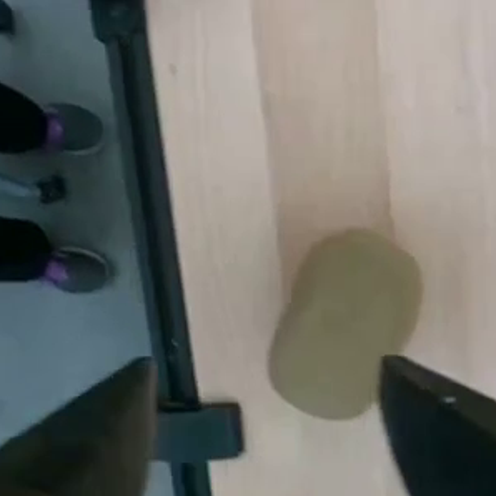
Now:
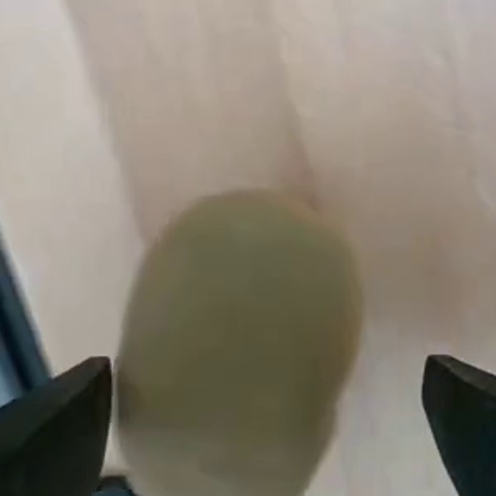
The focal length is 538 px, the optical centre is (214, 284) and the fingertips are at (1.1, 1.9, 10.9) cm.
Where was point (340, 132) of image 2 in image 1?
[413, 197]
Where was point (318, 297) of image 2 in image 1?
[395, 300]
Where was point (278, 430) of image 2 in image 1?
[361, 369]
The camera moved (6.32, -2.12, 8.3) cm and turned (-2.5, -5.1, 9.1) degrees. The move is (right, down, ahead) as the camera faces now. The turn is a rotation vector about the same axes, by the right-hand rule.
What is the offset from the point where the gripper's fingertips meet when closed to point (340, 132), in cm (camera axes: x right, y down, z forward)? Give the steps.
In image 1: (413, 197)
Lens distortion: small
Corrected for the turn = (413, 197) rotated by (2.5, 5.1, -9.1) degrees = (452, 133)
Shift in x = 452 - 340 = 112 px
Pixels from centre = 452 - 214 = 238 px
Depth = (focal length · move right - pixels from centre · move ahead) / shift = (538 · 6.32 - 238 · 8.3) / 112 = (3400.16 - 1975.4) / 112 = 1424.76 / 112 = 12.7 cm
Right of the camera = (x - centre x) · depth / focal length = (340 - 214) · 12.7 / 538 = 3.0 cm
Down from the camera = (y - centre y) · depth / focal length = (132 - 284) · 12.7 / 538 = -3.6 cm
From the fingertips = (right, down, depth) - fingertips = (3.0, -3.6, 12.7) - (1.1, 1.9, 10.9) = (1.9, -5.5, 1.8) cm
Would closing now pinch that exact spot? no
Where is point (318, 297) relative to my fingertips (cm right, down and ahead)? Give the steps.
In image 1: (395, 300)
Lens distortion: small
Corrected for the turn = (395, 300) rotated by (2.5, 5.1, -9.1) degrees = (448, 243)
Shift in x = 448 - 318 = 130 px
Pixels from centre = 448 - 214 = 234 px
Depth = (focal length · move right - pixels from centre · move ahead) / shift = (538 · 6.32 - 234 · 8.3) / 130 = (3400.16 - 1942.2) / 130 = 1457.96 / 130 = 11.2 cm
Right of the camera = (x - centre x) · depth / focal length = (318 - 214) · 11.2 / 538 = 2.2 cm
Down from the camera = (y - centre y) · depth / focal length = (297 - 284) · 11.2 / 538 = 0.3 cm
From the fingertips = (right, down, depth) - fingertips = (2.2, 0.3, 11.2) - (1.1, 1.9, 10.9) = (1.1, -1.6, 0.3) cm
Would closing now pinch that exact spot? maybe
